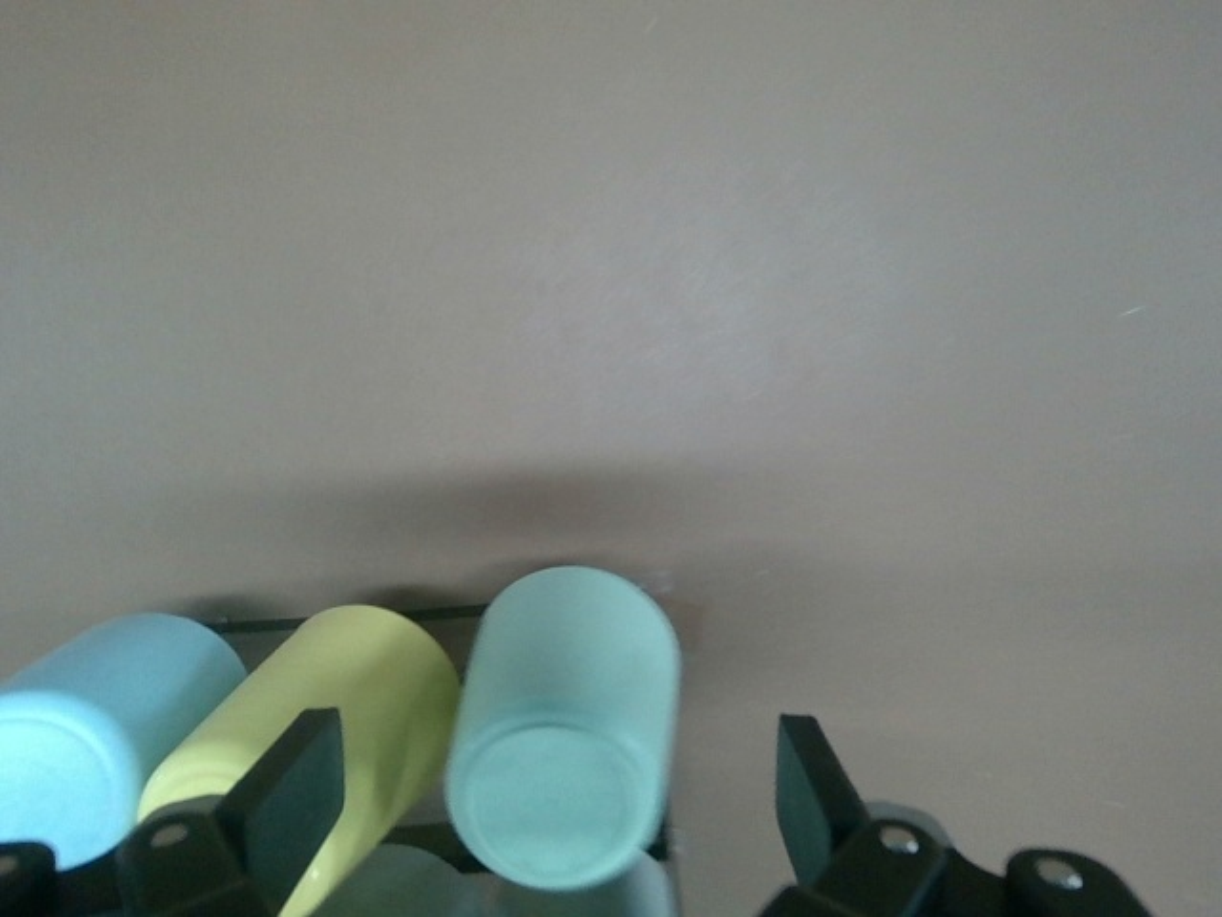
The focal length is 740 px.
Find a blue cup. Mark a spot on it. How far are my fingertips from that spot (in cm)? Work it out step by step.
Where the fingertips would meet: pixel (567, 730), depth ≈ 16.4 cm
Blue cup: pixel (96, 717), depth ≈ 19.9 cm
Forward = object depth - fingertip depth = 19.9 - 16.4 = 3.5 cm
Right of the fingertips ≈ -13.1 cm
Down from the fingertips ≈ 1.0 cm
Distance = √(forward² + right² + down²) = √(3.5² + (-13.1)² + 1.0²) = 13.6 cm
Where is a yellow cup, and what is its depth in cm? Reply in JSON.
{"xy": [363, 661], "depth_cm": 23.9}
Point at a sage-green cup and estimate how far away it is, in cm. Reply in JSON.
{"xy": [564, 726], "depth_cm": 19.2}
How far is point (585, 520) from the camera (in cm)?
34.2
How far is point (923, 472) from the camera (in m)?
0.342
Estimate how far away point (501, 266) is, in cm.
33.0
